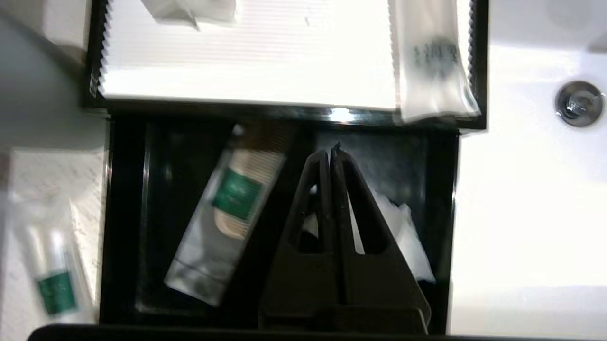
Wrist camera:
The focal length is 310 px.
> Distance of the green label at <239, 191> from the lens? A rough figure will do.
0.21 meters
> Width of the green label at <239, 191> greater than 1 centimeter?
yes
